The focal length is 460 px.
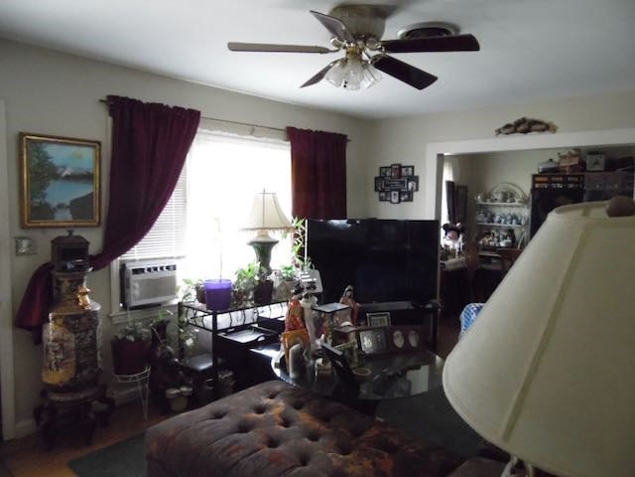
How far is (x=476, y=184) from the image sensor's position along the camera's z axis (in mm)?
7527

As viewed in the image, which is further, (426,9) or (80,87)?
(80,87)

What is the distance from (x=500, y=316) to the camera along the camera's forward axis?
0.55 meters

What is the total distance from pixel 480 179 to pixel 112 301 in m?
6.08

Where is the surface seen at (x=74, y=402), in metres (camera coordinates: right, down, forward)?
(-1.47, 1.00, 2.76)

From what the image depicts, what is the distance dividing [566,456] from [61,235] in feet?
10.7

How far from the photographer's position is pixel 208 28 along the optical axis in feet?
8.39

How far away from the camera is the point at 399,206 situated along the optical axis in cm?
529

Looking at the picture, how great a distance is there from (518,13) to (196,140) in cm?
254

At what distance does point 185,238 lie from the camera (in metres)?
3.74

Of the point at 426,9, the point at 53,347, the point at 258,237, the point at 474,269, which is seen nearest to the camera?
the point at 426,9

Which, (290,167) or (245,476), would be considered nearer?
(245,476)

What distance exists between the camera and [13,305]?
113 inches

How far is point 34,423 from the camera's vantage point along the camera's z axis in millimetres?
2975

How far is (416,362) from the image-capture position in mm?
2705

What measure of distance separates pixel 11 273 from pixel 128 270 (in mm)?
711

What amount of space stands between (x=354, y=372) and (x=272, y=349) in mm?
1019

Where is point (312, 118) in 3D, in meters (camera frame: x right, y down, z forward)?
(-0.06, -1.26, 4.80)

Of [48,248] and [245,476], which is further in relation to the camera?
[48,248]

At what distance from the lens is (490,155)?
290 inches

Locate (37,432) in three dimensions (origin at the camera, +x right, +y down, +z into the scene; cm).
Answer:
(-183, 127, 298)

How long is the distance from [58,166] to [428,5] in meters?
2.46

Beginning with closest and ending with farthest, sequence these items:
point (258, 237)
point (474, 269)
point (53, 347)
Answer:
1. point (53, 347)
2. point (258, 237)
3. point (474, 269)
